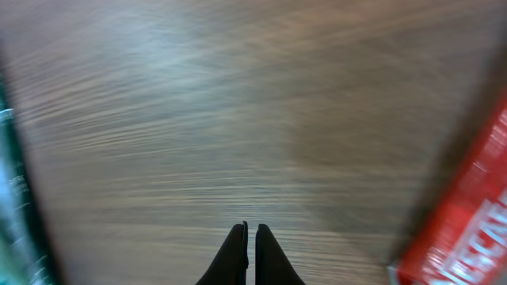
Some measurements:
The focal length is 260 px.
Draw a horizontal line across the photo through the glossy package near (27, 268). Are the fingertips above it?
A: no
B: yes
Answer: B
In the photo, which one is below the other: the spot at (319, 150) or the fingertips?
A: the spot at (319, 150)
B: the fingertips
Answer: B
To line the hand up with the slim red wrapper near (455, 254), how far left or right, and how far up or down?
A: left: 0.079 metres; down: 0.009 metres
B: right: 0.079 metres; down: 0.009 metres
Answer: B
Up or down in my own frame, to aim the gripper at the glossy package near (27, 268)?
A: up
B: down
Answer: B
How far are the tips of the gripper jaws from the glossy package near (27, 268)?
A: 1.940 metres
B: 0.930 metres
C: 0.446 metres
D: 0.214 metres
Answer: D
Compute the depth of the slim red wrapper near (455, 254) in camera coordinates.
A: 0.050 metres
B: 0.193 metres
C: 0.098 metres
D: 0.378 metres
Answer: C
